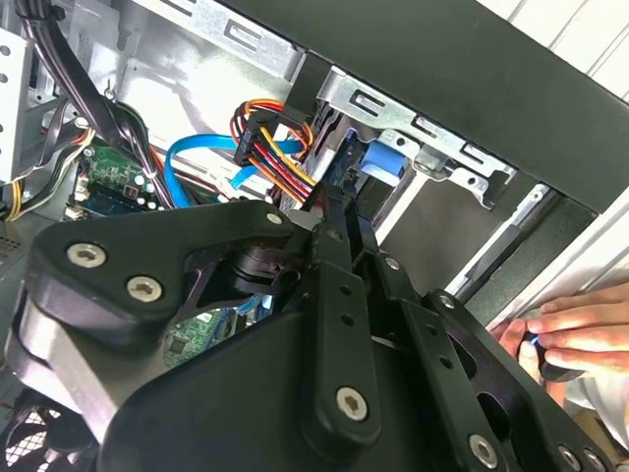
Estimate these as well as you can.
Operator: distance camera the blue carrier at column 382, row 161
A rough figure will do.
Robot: 0.16 m
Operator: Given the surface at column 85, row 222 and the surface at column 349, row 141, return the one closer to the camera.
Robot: the surface at column 85, row 222
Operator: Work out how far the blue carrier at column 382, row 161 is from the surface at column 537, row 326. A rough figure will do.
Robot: 0.33 m
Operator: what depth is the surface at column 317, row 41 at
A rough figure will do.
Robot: 0.12 m
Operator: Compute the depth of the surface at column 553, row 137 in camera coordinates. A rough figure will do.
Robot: 0.14 m
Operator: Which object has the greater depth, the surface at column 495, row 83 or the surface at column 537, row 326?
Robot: the surface at column 537, row 326
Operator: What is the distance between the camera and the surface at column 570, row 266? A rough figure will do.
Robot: 0.38 m
